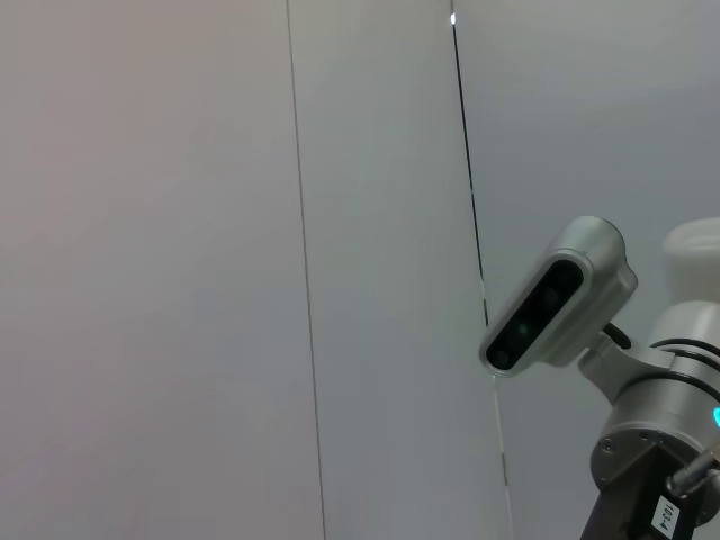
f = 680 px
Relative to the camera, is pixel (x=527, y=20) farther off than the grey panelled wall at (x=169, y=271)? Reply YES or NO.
YES.
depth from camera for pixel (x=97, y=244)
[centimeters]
Approximately 44.5 cm.
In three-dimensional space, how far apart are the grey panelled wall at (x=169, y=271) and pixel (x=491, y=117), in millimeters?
Approximately 628 mm.
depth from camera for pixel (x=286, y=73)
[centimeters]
Approximately 64.9 cm.
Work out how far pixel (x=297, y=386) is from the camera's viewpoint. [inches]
Approximately 23.4 in.
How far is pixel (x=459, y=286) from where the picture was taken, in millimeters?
Approximately 918 mm.
